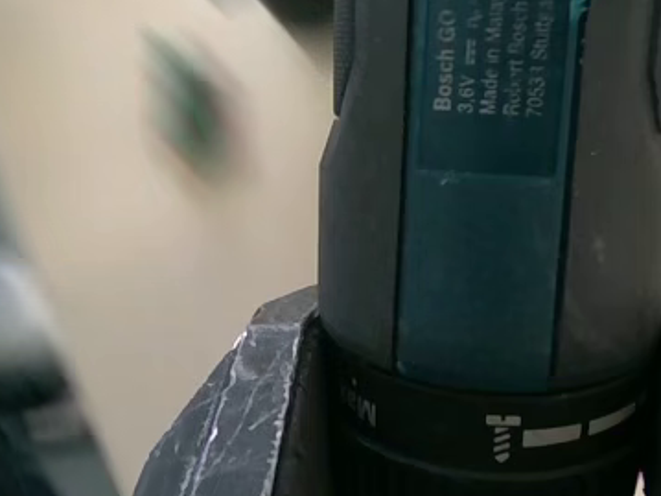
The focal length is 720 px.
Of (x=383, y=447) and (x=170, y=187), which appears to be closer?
(x=383, y=447)

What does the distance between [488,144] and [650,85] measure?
0.052 ft

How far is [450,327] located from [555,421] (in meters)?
0.014

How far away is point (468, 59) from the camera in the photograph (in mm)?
61

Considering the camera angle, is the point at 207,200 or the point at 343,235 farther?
the point at 207,200

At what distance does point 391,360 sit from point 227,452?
17 millimetres

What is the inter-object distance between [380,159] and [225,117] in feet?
0.791

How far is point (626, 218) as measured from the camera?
0.063m

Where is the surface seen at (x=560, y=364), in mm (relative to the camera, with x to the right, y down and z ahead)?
(22, 11, 66)

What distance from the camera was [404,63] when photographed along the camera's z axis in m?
0.063

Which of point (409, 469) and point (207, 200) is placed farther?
point (207, 200)

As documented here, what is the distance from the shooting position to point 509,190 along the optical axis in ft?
0.204

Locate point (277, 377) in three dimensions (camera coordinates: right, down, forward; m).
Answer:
(-0.005, 0.012, 0.071)

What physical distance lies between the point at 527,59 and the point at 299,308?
39 mm

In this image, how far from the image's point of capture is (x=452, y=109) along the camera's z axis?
0.204 ft

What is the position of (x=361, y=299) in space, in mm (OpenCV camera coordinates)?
(3, 5, 71)

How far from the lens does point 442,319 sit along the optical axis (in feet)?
0.218

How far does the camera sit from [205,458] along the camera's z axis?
0.064 m

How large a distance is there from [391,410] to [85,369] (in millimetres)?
239

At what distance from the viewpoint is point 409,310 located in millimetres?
68

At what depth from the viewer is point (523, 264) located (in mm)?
63
